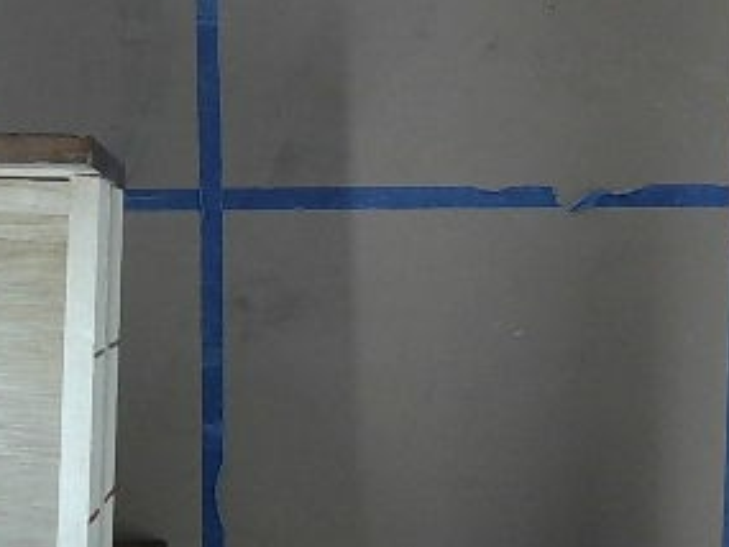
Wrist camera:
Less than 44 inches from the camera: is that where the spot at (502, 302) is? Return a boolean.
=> True
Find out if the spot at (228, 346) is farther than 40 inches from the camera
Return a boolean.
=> False
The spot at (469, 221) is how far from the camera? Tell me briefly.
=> Maybe 20.9 inches.
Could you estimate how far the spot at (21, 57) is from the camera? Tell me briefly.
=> It's about 20.1 inches away.
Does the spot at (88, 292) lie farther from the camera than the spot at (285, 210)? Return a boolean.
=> False
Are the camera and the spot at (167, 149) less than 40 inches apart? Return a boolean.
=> True
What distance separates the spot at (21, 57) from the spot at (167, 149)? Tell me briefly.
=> 3.0 inches or so.
